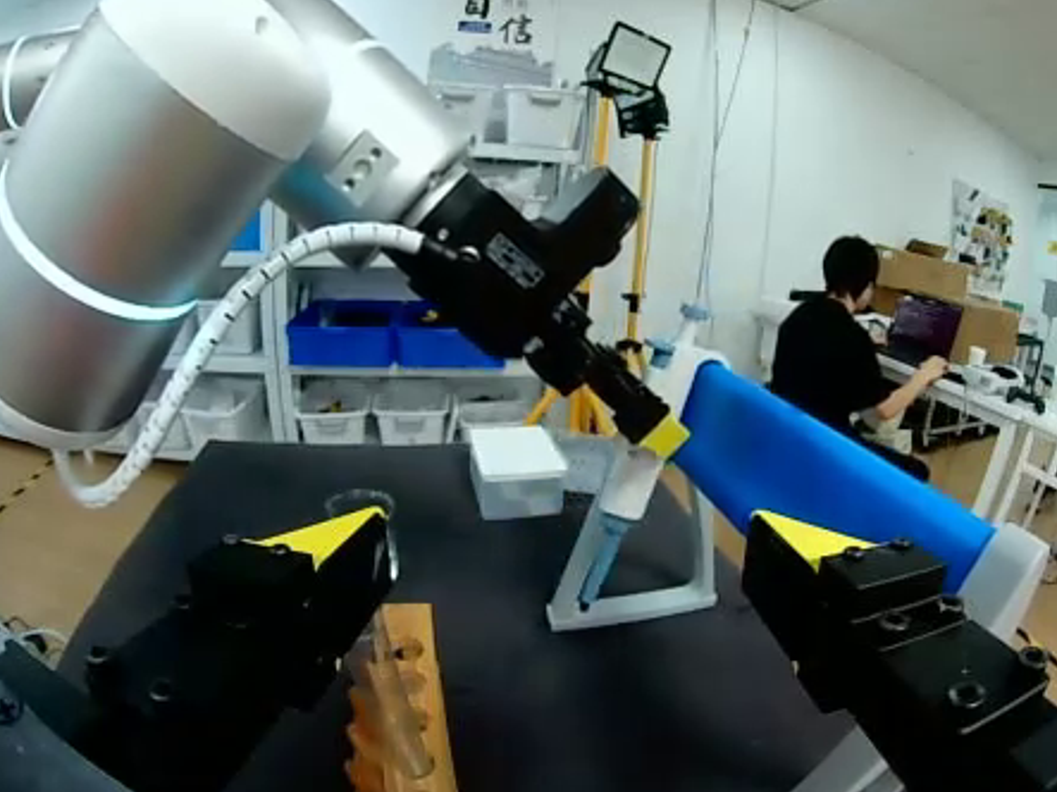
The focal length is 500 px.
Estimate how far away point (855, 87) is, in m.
2.65
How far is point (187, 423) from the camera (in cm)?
160.2
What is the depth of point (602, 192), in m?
0.24
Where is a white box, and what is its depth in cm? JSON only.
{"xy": [516, 461], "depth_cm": 58.7}
